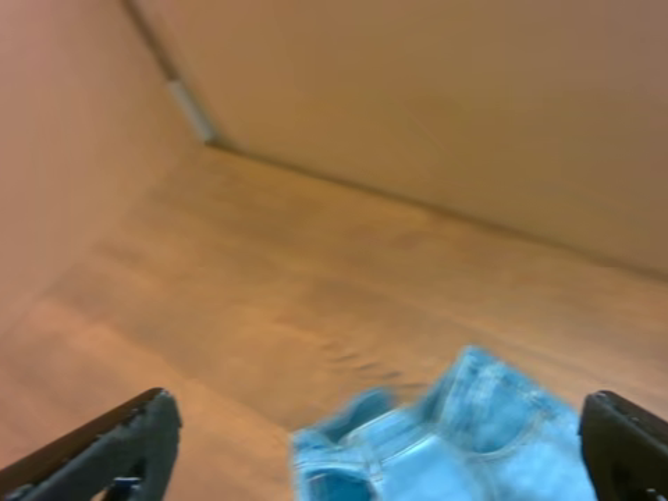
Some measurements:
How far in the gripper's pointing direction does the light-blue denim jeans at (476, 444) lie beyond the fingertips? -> 28.6cm
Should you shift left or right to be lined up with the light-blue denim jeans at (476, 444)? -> right
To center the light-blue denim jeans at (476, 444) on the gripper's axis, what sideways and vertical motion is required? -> 10.5cm to the right; 32.6cm down
